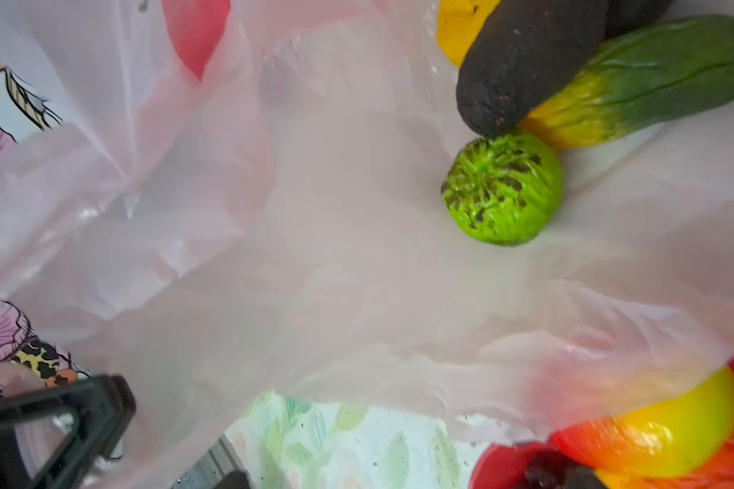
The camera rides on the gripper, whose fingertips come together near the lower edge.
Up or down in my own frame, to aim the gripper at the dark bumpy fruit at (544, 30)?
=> It's up in the gripper's frame.
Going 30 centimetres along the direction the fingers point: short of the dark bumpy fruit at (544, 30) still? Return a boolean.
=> False
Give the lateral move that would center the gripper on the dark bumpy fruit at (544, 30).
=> From here, 6.5 centimetres right.
